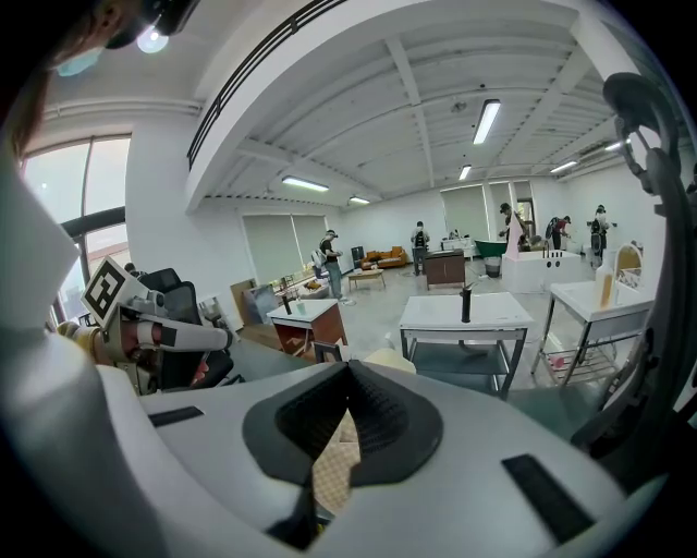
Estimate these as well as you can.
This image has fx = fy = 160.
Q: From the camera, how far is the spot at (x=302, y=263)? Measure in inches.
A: 193.6
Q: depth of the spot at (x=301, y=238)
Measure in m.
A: 4.867
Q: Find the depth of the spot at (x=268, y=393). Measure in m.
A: 0.064
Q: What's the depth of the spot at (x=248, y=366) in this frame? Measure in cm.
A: 145.7
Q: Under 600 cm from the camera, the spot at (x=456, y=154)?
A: yes
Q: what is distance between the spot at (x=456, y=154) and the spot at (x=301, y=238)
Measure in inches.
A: 183.1
